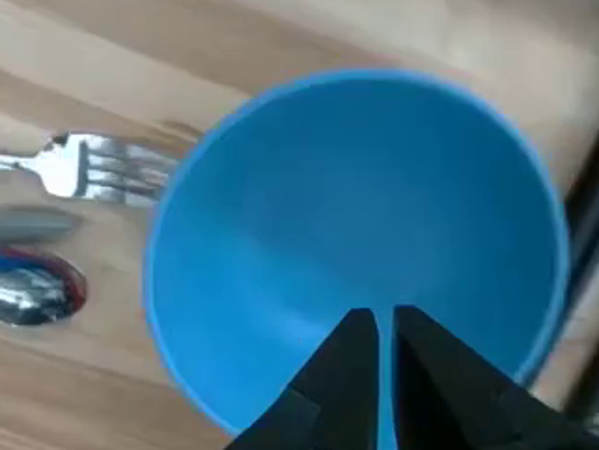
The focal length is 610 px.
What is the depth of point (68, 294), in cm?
26.6
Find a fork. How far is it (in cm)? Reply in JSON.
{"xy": [92, 167], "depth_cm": 25.8}
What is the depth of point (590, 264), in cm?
28.1
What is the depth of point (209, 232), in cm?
23.3
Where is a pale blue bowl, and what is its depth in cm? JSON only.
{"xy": [361, 196], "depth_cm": 27.0}
